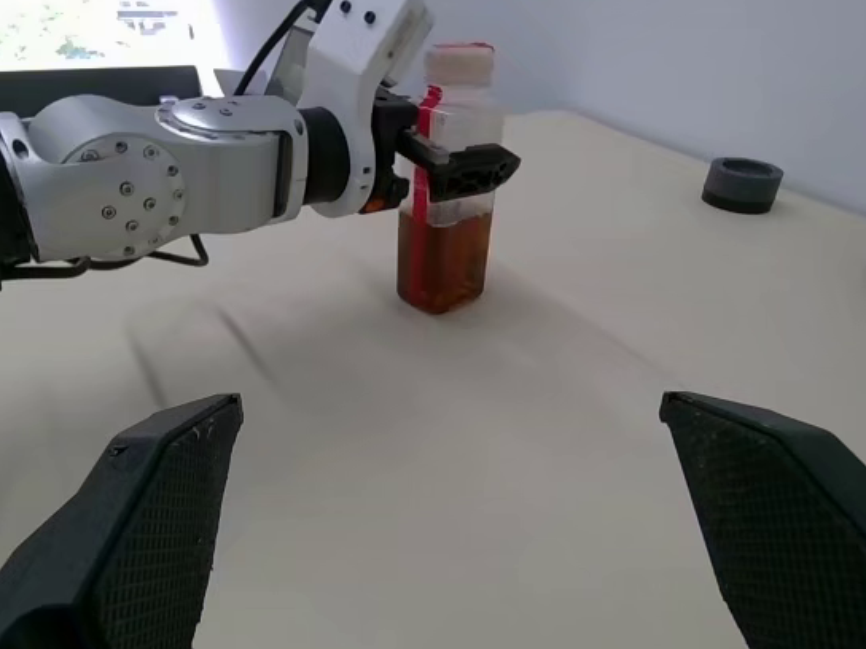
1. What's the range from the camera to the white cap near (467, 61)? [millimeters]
Approx. 333 millimeters
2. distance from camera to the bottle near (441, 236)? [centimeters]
Approx. 37.0 centimeters
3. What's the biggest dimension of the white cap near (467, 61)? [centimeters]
Approx. 3.8 centimeters
